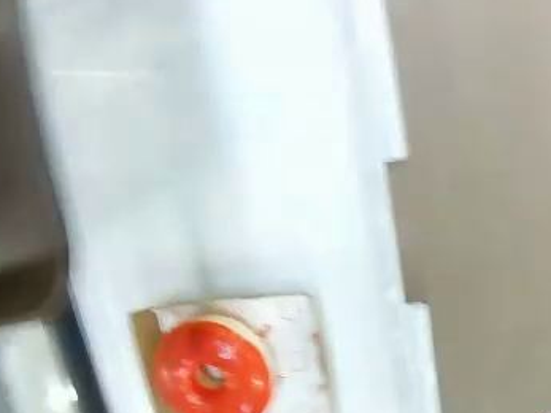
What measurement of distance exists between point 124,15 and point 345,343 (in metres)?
0.291

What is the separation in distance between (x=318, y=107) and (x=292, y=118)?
0.062 ft

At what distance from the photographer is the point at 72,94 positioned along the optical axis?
1.395 ft

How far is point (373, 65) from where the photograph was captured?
34.9 cm

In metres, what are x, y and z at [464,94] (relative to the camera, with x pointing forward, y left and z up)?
(0.361, -0.122, 0.076)

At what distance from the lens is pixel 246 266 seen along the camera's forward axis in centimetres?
41.6

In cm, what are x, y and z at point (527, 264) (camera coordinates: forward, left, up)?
(36.9, -17.4, -3.7)

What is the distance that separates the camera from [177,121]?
16.09 inches

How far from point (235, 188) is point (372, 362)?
16.0 centimetres

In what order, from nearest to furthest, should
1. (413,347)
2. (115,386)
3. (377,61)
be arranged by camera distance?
(377,61)
(413,347)
(115,386)

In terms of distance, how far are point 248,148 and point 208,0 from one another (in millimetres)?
108

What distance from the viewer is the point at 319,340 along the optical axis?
0.405 metres

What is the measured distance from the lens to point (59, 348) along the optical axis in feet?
0.745

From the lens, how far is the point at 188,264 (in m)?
0.428

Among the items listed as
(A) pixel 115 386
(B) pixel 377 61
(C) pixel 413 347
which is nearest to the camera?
(B) pixel 377 61

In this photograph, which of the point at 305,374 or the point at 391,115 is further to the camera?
the point at 305,374

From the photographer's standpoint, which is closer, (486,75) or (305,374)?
(486,75)

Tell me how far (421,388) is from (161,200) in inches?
9.17

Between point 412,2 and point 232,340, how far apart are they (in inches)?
10.28

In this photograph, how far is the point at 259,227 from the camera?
0.408 metres

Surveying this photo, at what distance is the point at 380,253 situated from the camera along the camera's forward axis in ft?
1.263

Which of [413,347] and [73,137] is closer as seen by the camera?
[413,347]

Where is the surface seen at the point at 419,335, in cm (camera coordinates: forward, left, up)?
(37.3, -9.7, -8.7)
